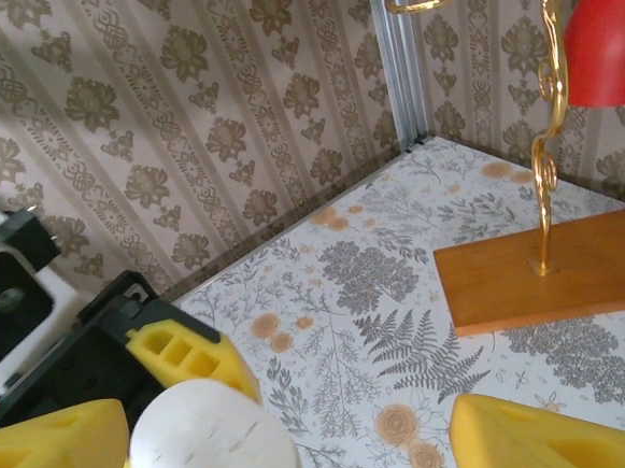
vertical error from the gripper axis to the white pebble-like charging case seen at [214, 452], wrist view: 0.034 meters down
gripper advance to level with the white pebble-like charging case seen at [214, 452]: 0.020 meters
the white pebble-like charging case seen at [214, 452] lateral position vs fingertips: 0.022 meters left
